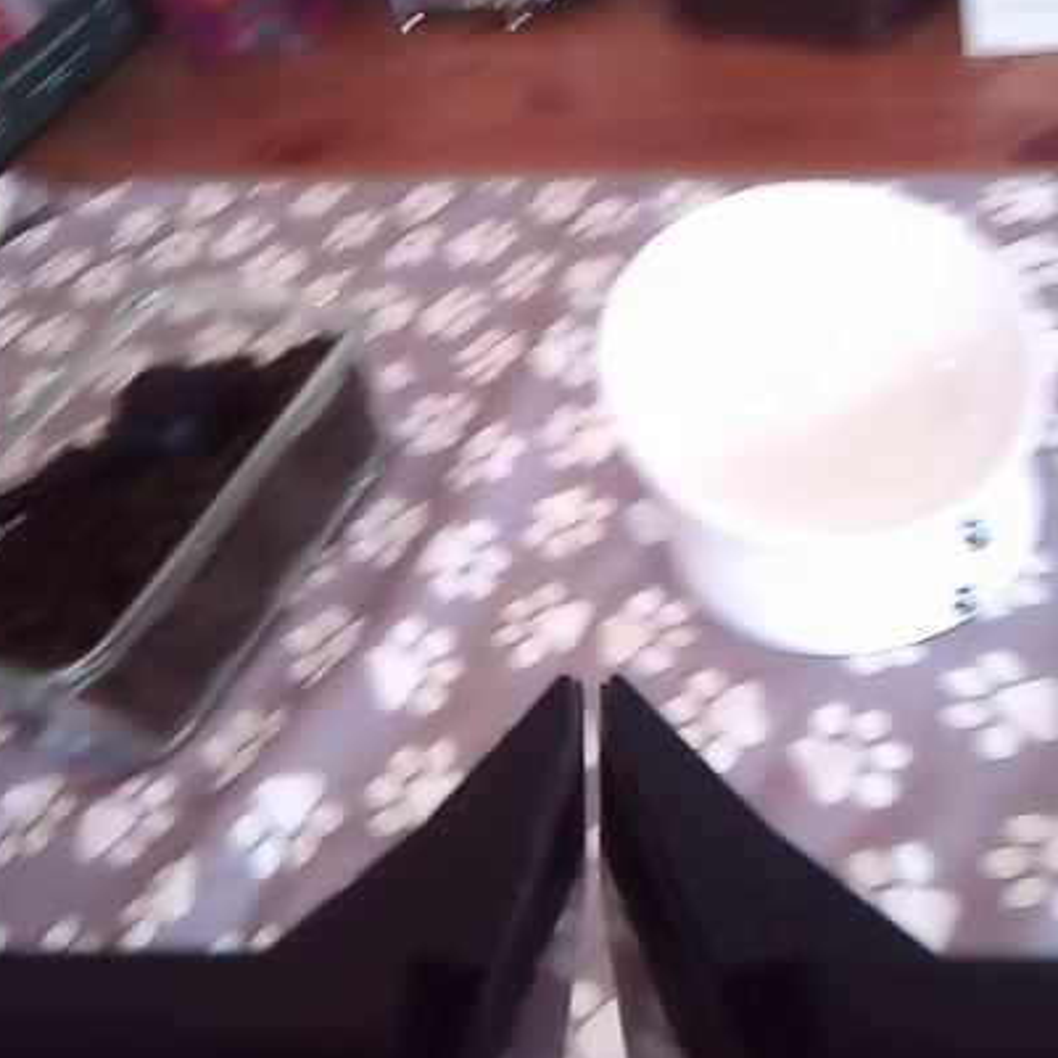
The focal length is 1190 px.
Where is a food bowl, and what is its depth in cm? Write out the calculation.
Pixel: (819, 391)
Edge pixels: (744, 190), (940, 632)
Size in pixels = √((940 − 744)² + (632 − 190)²) = 484 px
Real size ≈ 15.2 cm
Distance = focal length × real size ÷ size in pixels = 1190 × 15.2 ÷ 484 = 37.4 cm
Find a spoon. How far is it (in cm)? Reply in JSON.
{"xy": [3, 515], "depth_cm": 42.4}
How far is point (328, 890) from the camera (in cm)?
35.6
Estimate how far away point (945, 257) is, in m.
0.373
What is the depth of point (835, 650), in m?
0.365
